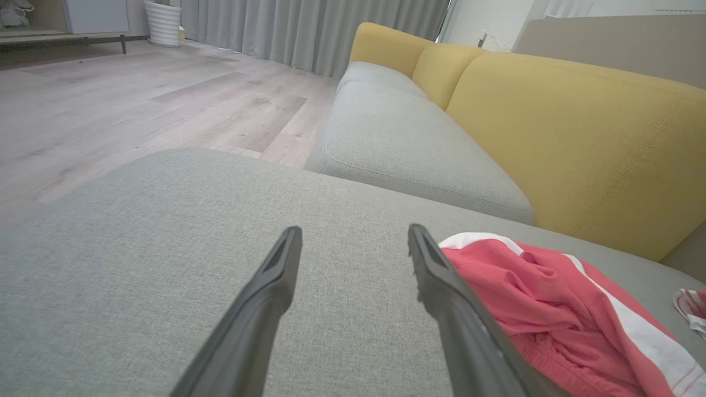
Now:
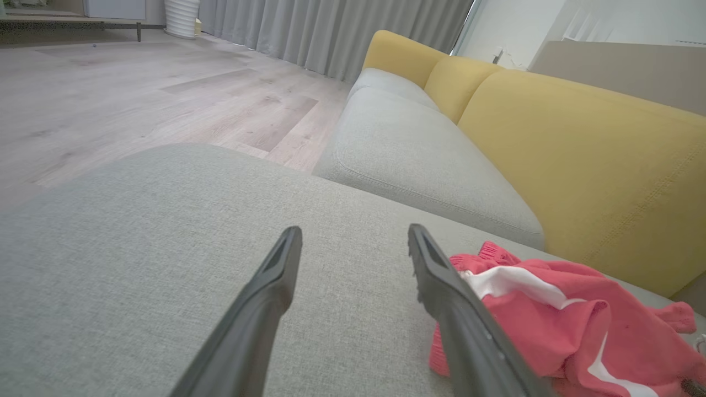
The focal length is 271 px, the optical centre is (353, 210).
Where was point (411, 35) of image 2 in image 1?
[396, 25]
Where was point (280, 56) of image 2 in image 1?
[266, 57]
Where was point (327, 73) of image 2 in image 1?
[314, 70]
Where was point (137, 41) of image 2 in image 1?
[122, 53]
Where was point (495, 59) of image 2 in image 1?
[480, 43]
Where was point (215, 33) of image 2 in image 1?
[200, 39]
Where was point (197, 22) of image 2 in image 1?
[181, 29]
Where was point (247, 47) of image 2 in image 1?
[233, 51]
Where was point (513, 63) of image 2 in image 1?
[497, 45]
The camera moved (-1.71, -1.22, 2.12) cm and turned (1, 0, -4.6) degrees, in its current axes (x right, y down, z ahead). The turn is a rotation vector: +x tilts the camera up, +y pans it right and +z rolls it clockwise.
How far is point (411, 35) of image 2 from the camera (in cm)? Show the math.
In image 1: (396, 25)
Lens distortion: small
With the camera's turn undone = (396, 25) rotated by (-1, 0, 4.6) degrees = (410, 36)
Disparity in x = 410 − 411 = -1 px, too small to triangulate
Depth by eye ≈ 318.0 cm
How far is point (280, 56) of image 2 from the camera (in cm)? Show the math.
In image 1: (266, 57)
Lens distortion: small
With the camera's turn undone = (266, 57) rotated by (-1, 0, 4.6) degrees = (279, 57)
Disparity in x = 279 − 280 = -1 px, too small to triangulate
Depth by eye ≈ 336.7 cm
